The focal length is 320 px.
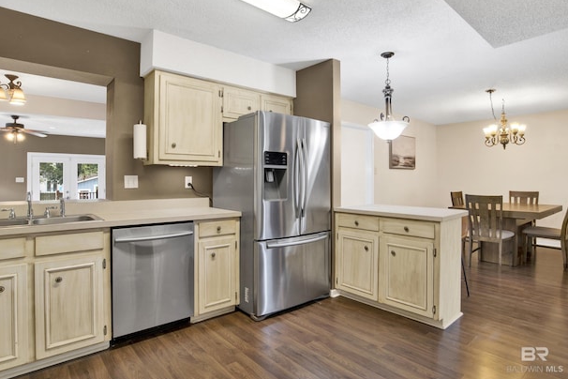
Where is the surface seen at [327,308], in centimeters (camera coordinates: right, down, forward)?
(40, 109, 293)

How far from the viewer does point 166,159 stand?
8.92 ft

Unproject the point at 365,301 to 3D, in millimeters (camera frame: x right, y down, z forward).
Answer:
(766, 1059, 3003)

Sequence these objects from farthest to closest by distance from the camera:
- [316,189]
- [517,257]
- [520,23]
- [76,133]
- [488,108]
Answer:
[76,133]
[488,108]
[517,257]
[316,189]
[520,23]

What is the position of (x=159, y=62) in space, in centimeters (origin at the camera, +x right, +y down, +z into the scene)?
(-104, -106, 265)

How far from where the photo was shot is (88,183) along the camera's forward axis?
26.4 ft

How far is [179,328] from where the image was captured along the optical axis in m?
2.50

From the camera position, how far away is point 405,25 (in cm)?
252

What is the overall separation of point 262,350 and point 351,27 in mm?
2535

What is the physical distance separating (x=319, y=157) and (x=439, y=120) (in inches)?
183

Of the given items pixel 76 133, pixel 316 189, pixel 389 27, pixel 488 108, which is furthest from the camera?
pixel 76 133

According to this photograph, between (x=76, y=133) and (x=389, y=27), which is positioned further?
(x=76, y=133)

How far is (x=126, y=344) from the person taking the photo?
2247 millimetres

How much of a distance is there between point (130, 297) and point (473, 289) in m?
3.31

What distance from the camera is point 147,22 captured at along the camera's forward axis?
249 centimetres

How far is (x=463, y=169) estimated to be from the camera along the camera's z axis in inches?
265

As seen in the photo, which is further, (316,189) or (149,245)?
(316,189)

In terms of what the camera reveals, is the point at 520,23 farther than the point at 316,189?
No

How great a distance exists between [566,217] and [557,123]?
2.29 metres

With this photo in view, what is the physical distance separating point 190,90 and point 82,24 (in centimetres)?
95

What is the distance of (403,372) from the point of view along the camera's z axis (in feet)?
6.27

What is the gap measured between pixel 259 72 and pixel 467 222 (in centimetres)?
323

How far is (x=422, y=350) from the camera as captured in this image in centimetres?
216
